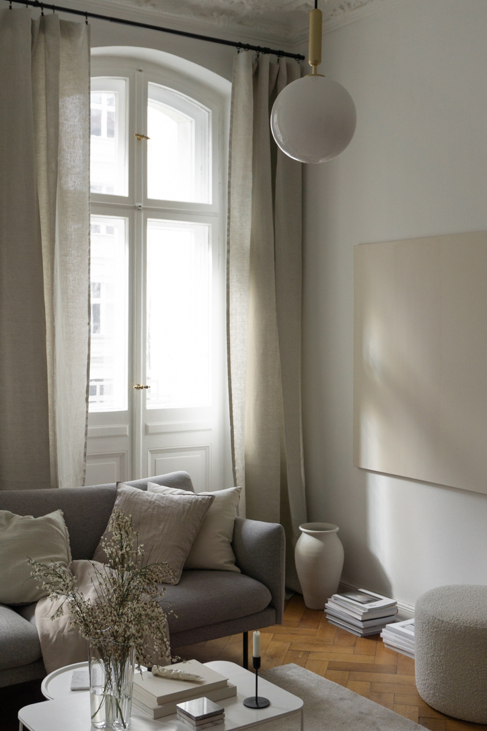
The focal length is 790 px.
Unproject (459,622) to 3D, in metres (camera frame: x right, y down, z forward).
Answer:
(0.82, 0.97, 3.02)

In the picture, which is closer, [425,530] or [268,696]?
[268,696]

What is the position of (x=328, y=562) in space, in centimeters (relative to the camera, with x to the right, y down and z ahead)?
(46, 106, 429)

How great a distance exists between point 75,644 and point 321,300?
8.35 feet

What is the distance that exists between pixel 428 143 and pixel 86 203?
1745 millimetres

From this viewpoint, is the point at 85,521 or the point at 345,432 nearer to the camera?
the point at 85,521

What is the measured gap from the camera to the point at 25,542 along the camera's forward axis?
3195 millimetres

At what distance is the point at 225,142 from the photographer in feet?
15.8

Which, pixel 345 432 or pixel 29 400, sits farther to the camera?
pixel 345 432

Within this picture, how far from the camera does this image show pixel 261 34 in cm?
472

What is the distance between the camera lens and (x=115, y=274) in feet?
14.6

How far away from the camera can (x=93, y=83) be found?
4.36 m

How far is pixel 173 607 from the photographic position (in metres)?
3.15

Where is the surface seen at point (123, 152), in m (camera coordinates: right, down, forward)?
(-0.68, -1.21, 4.47)

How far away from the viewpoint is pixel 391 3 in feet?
13.5

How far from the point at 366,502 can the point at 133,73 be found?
2.73 meters

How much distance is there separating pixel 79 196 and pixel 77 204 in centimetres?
4

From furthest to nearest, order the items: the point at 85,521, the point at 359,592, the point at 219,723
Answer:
the point at 359,592 → the point at 85,521 → the point at 219,723

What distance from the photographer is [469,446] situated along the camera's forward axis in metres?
3.67

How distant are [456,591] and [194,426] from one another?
1.94m

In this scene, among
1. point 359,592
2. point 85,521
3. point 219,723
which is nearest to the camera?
point 219,723

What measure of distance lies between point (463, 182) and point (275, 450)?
1838 millimetres

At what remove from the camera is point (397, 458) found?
4.09 metres
